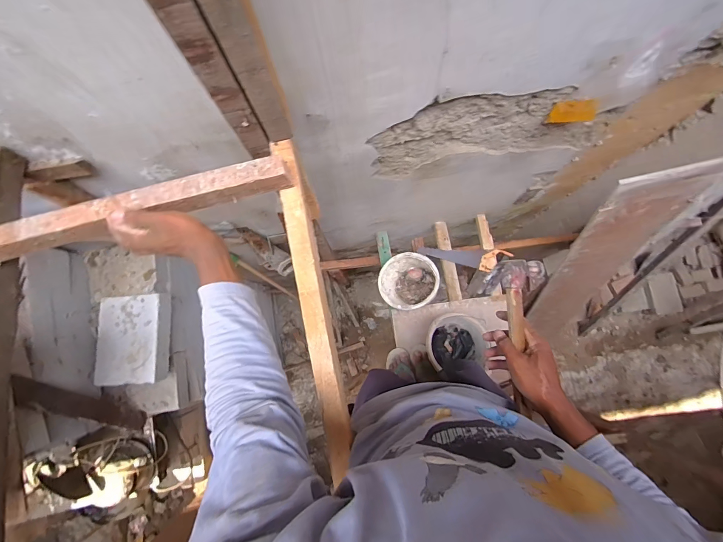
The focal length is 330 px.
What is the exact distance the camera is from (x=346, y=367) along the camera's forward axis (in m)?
2.538

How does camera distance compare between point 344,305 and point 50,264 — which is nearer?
point 50,264

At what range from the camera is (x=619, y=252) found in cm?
129.7

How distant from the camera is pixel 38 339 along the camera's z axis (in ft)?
3.200

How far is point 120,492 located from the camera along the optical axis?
151.3 centimetres

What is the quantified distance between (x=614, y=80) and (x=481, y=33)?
1.216 feet

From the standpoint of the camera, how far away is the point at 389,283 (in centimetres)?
145.3

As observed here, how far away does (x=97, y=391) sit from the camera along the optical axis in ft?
3.669

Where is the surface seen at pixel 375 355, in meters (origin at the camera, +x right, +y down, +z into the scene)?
(0.115, 0.659, 2.598)

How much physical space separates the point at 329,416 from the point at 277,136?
1.482ft

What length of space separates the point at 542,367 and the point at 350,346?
2127mm

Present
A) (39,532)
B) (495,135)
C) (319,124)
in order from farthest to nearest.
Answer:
(39,532) → (495,135) → (319,124)

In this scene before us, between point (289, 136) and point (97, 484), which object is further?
point (97, 484)

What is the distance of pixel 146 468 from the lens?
162.8 centimetres

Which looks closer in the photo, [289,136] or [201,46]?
[201,46]

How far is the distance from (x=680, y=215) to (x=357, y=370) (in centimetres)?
205.4

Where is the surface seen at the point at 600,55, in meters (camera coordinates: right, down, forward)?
(0.470, -0.423, 0.652)

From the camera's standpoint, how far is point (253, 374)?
0.413 metres

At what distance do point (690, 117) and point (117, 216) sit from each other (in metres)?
1.389

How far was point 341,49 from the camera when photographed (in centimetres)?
53.7

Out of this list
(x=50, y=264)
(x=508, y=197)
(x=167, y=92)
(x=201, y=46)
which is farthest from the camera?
(x=508, y=197)

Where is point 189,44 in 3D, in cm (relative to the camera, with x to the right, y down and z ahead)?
(-18.7, -24.7, 36.3)

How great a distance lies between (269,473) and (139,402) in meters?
1.153
